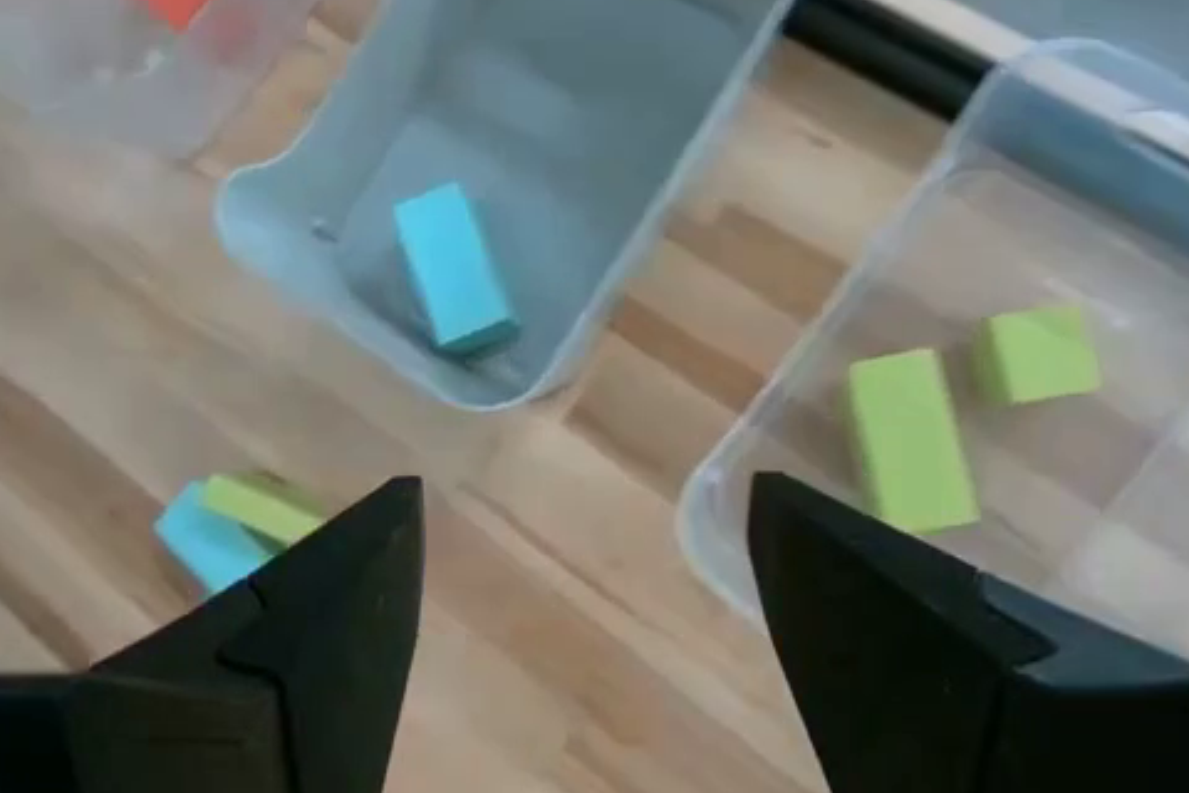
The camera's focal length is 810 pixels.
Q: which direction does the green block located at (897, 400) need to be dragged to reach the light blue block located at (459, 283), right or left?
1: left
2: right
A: 1
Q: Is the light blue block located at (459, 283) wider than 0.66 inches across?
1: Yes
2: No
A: 1
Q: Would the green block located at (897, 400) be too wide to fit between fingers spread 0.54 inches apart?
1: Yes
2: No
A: 1
